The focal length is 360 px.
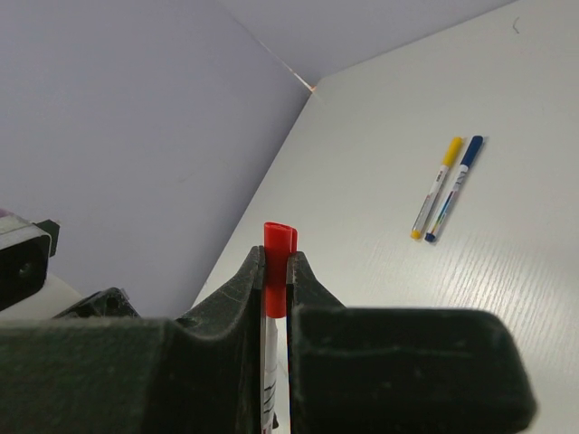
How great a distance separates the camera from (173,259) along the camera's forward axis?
774mm

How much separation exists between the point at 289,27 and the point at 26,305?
754mm

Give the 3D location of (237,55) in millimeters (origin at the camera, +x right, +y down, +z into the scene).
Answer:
(-138, -371, 827)

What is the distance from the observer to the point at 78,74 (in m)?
0.656

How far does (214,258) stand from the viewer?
0.825 metres

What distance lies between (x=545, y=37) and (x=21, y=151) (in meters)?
0.815

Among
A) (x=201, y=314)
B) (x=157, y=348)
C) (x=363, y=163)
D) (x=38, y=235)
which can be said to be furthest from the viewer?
(x=363, y=163)

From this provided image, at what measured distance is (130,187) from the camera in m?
0.719

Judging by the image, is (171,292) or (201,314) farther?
(171,292)

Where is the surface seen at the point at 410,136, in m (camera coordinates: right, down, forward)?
(0.168, -0.115, 0.522)

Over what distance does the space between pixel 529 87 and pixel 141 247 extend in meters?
0.712

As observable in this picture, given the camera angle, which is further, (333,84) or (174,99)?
(333,84)

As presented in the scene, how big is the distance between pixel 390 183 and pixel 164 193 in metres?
0.486

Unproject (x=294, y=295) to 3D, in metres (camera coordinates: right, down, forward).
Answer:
(-0.001, 0.021, 0.095)

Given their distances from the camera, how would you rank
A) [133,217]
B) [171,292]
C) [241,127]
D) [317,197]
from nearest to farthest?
[317,197] < [133,217] < [171,292] < [241,127]

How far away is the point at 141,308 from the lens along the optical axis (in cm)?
74.3

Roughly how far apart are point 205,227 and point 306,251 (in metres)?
0.336

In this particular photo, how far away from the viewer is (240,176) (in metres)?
0.849

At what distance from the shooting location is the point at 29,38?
24.12 inches

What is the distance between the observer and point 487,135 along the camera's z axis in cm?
42.0

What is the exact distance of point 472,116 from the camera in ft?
1.481

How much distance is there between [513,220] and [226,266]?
536mm
